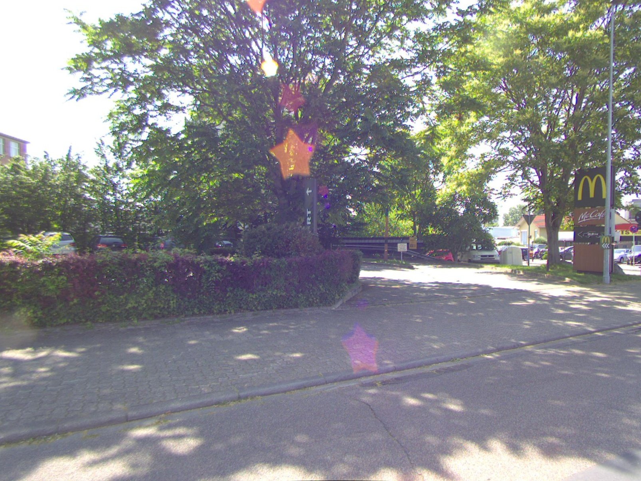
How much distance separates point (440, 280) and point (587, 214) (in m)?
7.70

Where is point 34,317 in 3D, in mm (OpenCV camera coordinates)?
(-4215, 1091, 6059)

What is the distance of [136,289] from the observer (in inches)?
262

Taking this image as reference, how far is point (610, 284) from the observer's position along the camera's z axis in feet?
42.4

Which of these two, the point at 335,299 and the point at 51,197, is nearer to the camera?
the point at 335,299

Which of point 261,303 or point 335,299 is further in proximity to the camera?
point 335,299

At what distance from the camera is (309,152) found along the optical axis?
11.5m

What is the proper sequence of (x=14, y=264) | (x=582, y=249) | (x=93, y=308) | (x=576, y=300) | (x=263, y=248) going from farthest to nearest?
(x=582, y=249) > (x=576, y=300) > (x=263, y=248) > (x=93, y=308) > (x=14, y=264)

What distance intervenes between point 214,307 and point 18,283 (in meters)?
2.84

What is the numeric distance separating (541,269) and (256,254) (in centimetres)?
1365

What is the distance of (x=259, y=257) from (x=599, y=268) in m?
13.6

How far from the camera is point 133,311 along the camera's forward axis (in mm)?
6741

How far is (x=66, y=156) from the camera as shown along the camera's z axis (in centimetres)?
2772

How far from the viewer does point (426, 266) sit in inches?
834

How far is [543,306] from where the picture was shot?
29.9 feet

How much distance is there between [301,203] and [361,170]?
178cm

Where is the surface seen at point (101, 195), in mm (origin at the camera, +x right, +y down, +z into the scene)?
(-13944, -2738, 26006)

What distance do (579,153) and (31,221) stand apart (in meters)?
32.4

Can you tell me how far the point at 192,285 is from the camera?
24.4 feet

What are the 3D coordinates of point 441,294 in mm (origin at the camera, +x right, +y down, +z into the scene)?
(3183, 1369, 10166)

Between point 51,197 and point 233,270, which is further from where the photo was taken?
point 51,197

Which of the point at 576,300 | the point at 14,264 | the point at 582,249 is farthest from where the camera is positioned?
the point at 582,249

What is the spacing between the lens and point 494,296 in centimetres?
1038
